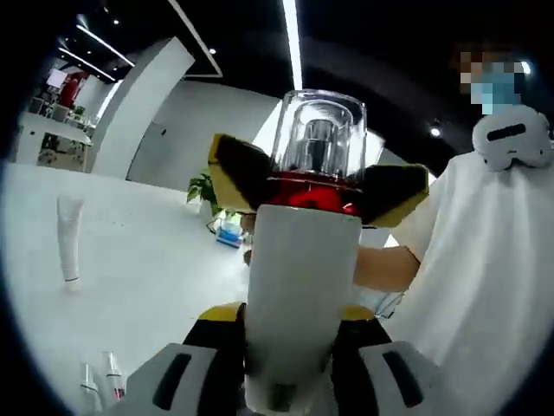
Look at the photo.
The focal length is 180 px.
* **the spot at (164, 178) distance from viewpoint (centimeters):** 249
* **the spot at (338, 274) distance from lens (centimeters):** 7
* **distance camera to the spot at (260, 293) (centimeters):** 7
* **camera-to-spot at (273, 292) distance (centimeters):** 7
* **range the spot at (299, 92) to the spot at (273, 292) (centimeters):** 10
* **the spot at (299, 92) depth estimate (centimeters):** 8
